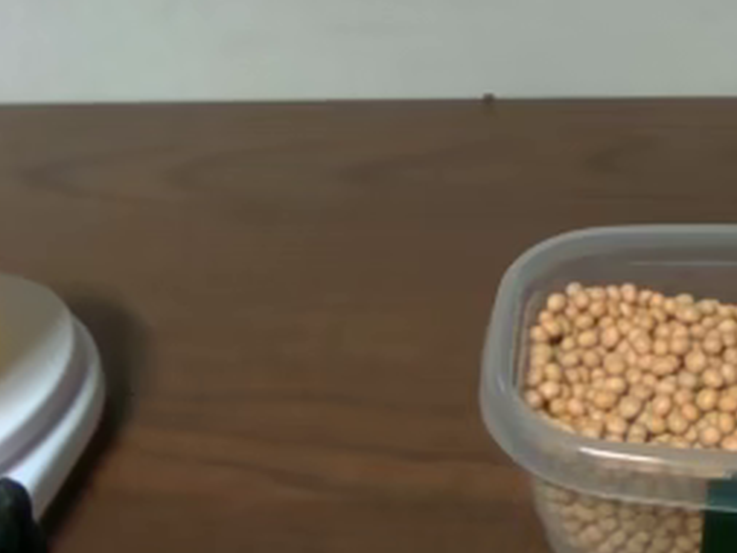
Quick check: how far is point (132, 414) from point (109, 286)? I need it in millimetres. 102 mm.
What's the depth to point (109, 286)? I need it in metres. 0.477 m.
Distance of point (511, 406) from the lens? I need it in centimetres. 25.9 cm.
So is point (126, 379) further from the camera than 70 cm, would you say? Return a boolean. False
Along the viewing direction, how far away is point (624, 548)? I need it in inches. 10.6 in.
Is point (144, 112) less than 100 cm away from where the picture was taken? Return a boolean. True
